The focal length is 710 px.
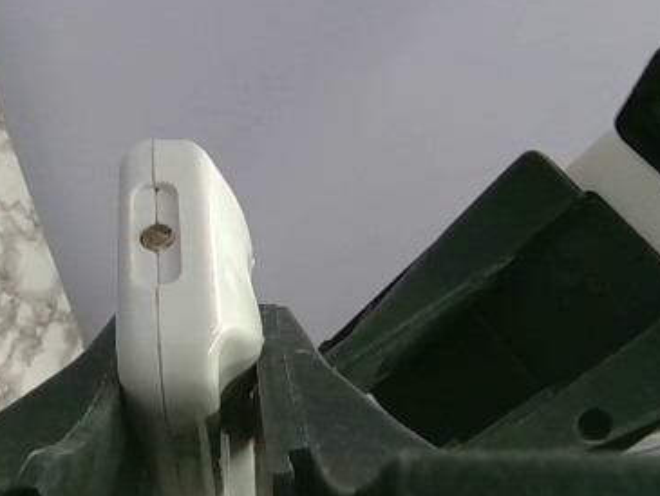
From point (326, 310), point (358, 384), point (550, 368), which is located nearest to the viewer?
point (358, 384)

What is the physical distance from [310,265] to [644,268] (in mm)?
598

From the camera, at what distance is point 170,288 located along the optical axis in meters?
0.10

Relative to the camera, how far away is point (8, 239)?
63.8cm

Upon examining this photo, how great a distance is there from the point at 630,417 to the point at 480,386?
0.05 metres

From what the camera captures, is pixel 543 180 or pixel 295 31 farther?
pixel 295 31

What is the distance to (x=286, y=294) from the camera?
2.659 ft

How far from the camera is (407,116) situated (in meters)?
0.79

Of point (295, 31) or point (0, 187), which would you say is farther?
point (295, 31)

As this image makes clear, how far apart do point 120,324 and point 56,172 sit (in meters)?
0.73

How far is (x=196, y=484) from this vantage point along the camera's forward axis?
11.6 centimetres

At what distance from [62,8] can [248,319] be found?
737mm

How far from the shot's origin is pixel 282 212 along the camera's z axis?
795 millimetres

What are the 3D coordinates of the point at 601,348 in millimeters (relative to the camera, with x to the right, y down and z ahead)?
(80, 30, 224)

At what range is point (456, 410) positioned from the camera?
238 mm

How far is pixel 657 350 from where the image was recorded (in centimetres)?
20.5

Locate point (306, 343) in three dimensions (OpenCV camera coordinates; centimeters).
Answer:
(-0.4, 1.6, 12.2)

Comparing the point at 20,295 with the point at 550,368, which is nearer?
the point at 550,368

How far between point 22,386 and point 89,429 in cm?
56.1

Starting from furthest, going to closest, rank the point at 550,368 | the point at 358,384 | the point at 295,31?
the point at 295,31, the point at 550,368, the point at 358,384

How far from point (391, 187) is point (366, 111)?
0.290 ft

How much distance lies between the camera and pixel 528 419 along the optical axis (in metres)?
0.20

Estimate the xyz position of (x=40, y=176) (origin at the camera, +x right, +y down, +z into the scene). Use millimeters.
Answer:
(-324, -80, 759)
